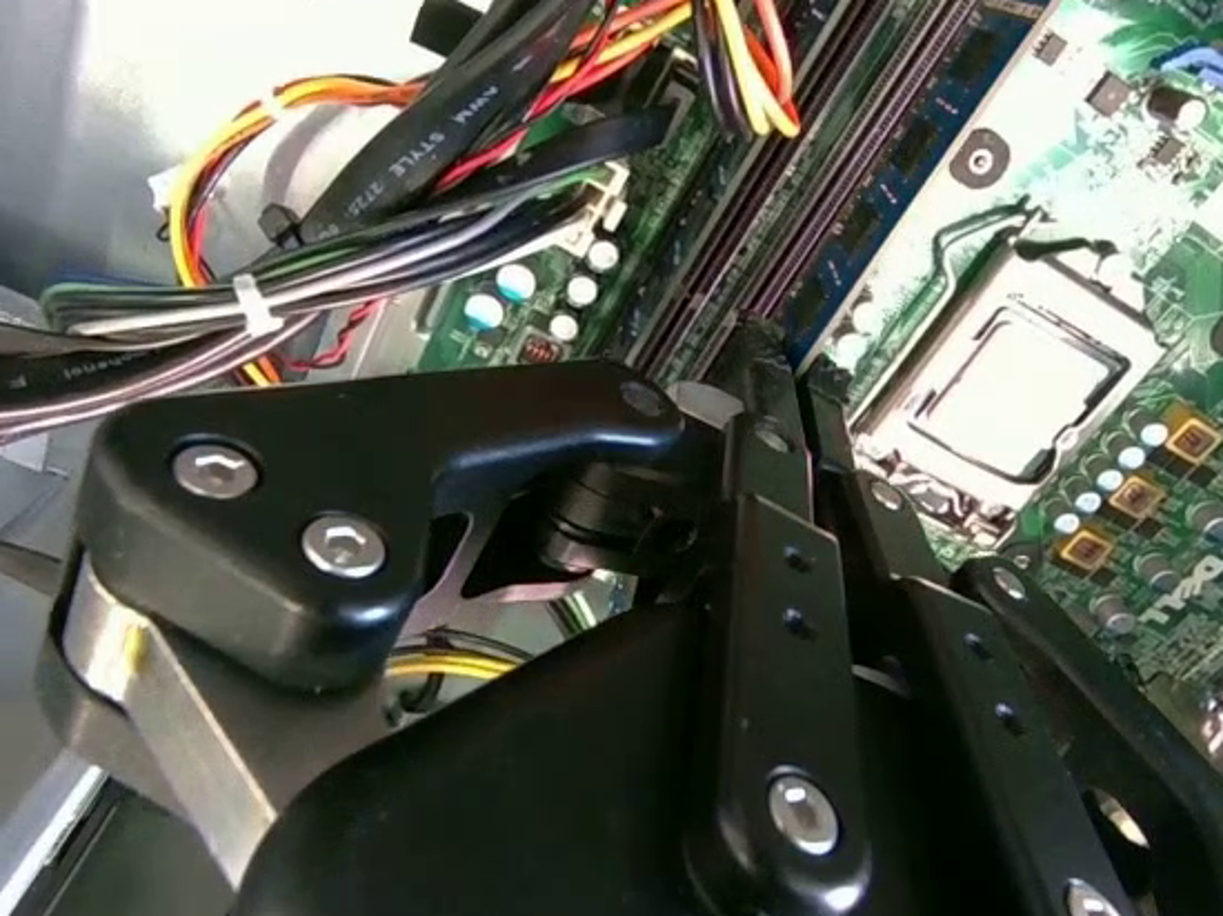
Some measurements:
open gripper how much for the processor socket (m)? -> 0.055
